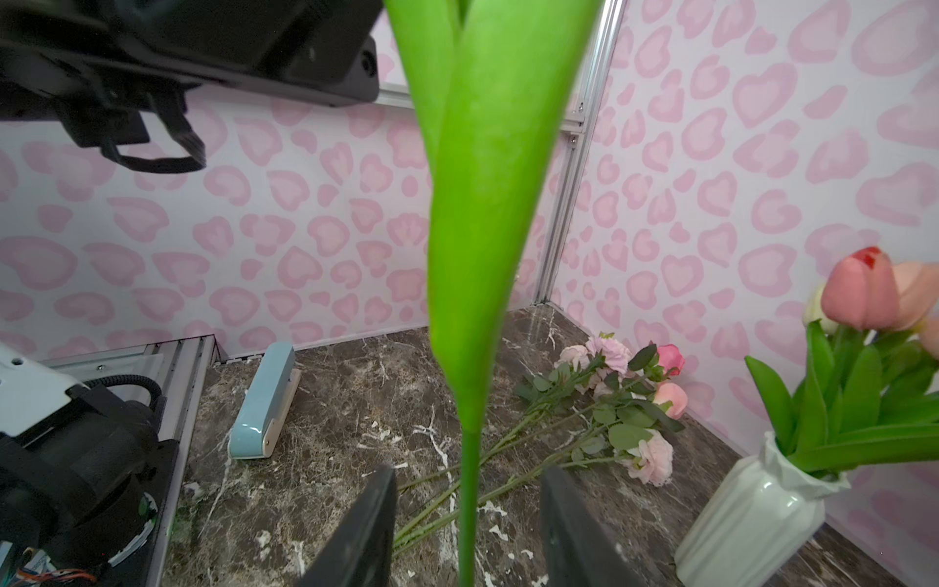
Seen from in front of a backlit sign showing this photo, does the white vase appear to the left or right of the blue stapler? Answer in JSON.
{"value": "right"}
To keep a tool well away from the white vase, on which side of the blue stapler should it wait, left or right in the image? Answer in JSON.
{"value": "left"}
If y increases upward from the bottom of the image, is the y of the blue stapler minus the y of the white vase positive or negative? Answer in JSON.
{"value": "positive"}
